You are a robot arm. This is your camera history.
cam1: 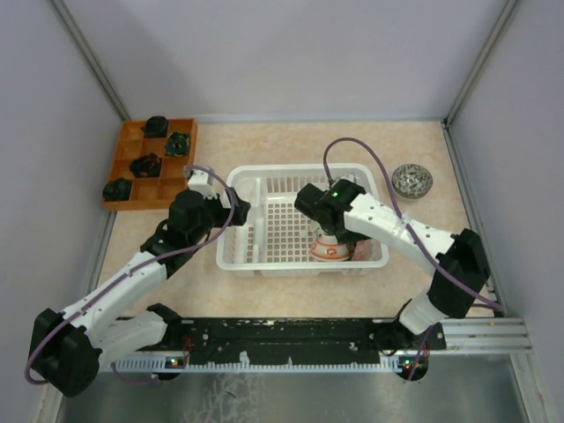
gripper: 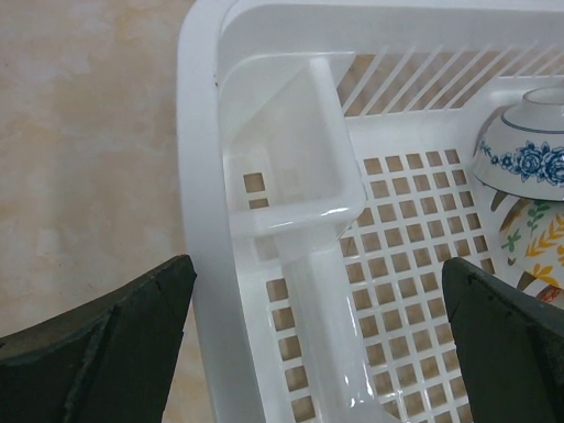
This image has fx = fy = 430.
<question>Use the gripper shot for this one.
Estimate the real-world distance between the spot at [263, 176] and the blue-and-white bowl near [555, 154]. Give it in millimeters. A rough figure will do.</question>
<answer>That's roughly 202 mm.</answer>
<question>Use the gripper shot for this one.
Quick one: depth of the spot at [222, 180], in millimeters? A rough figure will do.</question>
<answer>Its depth is about 159 mm.</answer>
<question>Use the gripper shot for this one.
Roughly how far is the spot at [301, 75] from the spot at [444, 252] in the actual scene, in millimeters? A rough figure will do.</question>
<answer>Somewhere around 187 mm.</answer>
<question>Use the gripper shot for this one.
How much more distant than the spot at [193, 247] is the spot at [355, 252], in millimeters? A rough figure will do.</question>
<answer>Close to 166 mm.</answer>
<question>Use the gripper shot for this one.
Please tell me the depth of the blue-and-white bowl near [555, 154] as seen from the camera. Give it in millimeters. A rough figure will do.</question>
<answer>The depth is 277 mm.</answer>
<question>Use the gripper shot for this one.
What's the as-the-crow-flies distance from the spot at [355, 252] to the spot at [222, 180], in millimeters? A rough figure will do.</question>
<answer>181 mm</answer>
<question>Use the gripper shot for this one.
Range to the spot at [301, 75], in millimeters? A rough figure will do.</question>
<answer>Around 241 mm.</answer>
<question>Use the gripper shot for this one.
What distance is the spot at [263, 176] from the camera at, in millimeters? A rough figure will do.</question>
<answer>Around 312 mm.</answer>
